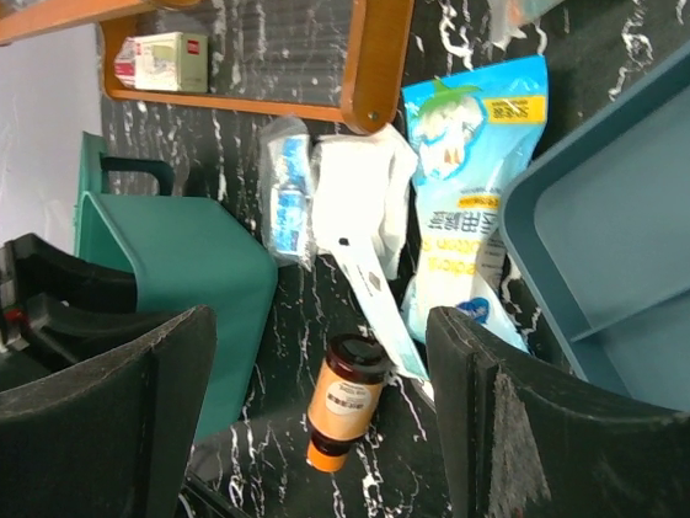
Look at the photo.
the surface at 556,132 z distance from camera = 241 mm.
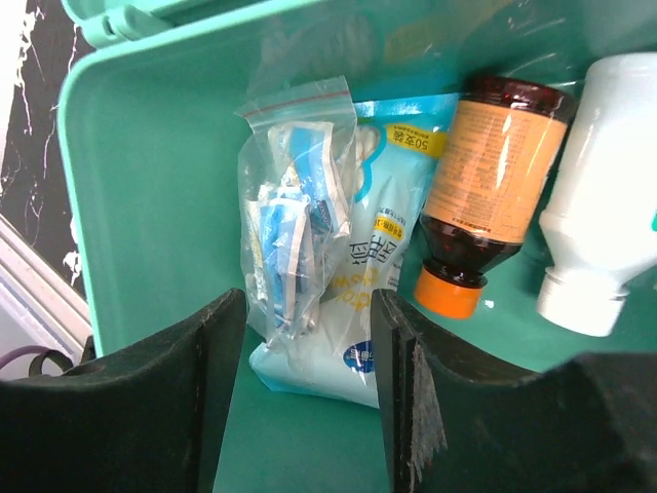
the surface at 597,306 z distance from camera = 152 mm.
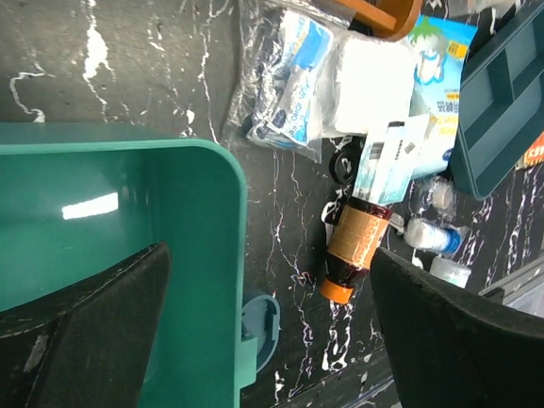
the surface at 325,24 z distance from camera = 275 mm.
